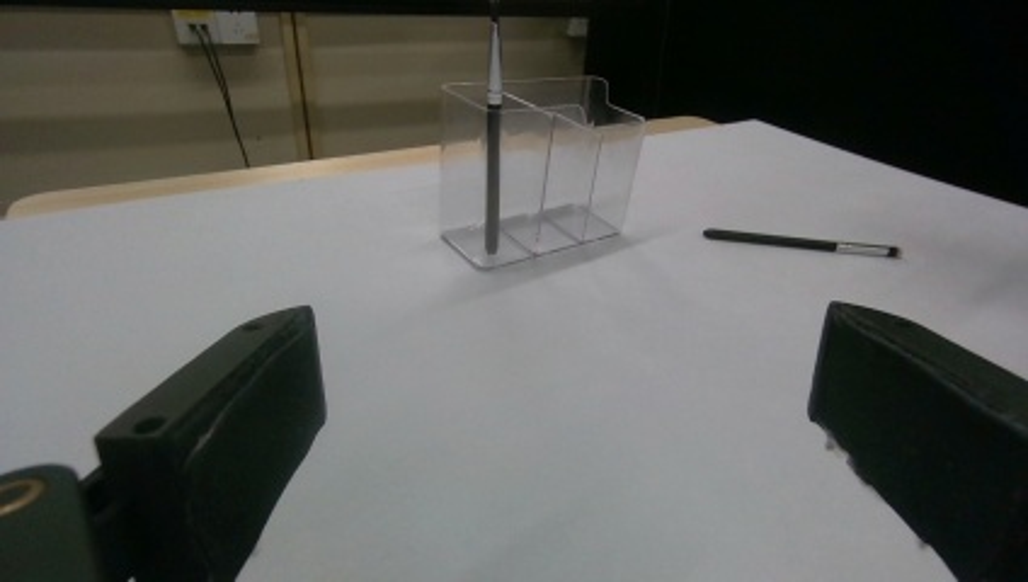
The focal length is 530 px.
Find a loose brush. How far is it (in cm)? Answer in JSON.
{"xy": [803, 243], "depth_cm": 40.0}
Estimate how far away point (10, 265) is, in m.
0.29
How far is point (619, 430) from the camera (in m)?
0.23
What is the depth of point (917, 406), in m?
0.07
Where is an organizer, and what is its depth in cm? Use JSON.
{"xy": [546, 170], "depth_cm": 30.6}
